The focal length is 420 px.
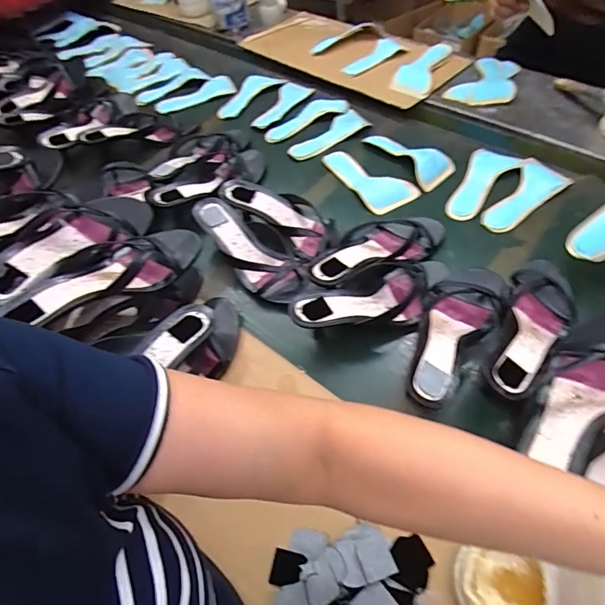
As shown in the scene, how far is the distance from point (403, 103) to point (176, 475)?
88.5 centimetres

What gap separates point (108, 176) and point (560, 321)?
2.647ft

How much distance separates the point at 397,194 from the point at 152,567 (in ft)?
2.17

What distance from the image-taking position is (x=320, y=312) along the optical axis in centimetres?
55.1

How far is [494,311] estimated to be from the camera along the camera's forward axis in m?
0.58

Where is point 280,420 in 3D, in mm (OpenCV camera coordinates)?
(-14, 75, 267)

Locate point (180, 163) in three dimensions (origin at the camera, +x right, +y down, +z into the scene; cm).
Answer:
(-22.7, -25.9, 78.6)

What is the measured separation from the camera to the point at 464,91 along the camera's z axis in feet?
2.94

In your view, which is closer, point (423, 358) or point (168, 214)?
point (423, 358)

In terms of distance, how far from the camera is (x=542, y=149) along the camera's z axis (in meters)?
0.78

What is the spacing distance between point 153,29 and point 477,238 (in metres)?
1.18

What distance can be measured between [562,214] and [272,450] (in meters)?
0.66

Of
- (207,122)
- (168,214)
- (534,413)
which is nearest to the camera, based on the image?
(534,413)

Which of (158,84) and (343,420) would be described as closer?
(343,420)

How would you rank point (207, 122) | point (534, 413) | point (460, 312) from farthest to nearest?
point (207, 122), point (460, 312), point (534, 413)

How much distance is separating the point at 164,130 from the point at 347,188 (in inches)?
16.52

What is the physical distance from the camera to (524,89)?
0.88 m

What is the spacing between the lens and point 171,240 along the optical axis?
0.56 metres

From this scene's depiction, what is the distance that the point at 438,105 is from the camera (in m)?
0.88

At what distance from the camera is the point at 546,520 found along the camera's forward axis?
0.23 m

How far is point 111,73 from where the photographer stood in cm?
114.2

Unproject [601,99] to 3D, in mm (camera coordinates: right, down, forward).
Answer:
(550, -373, 779)

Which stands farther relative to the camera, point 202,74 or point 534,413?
point 202,74
